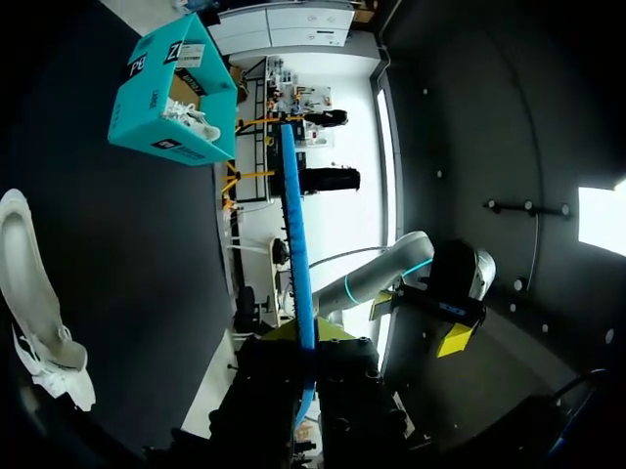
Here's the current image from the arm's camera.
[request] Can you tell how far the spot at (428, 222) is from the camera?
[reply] 291 centimeters
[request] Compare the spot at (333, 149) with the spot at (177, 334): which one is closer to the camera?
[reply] the spot at (177, 334)
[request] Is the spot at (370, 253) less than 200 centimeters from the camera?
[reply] nope
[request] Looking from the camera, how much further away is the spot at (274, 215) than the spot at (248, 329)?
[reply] 92 centimeters
